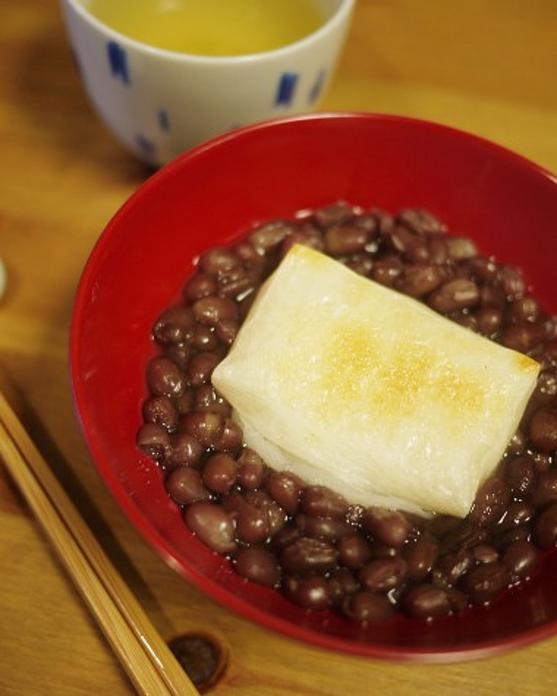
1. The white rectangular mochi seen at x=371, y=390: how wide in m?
0.042 meters
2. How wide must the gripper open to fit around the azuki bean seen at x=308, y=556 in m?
0.007 meters
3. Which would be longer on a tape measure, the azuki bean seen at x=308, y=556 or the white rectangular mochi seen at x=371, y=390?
The white rectangular mochi
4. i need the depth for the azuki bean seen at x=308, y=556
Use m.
0.237 meters
